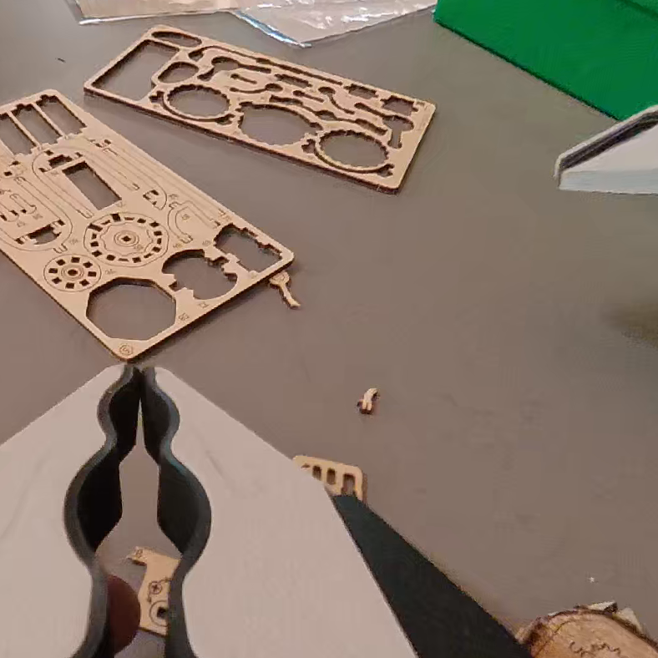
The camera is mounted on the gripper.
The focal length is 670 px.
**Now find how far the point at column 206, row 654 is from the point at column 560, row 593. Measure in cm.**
17 cm.

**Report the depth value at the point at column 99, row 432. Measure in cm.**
10 cm.

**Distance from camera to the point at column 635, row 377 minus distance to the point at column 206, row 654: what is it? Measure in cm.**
22 cm.

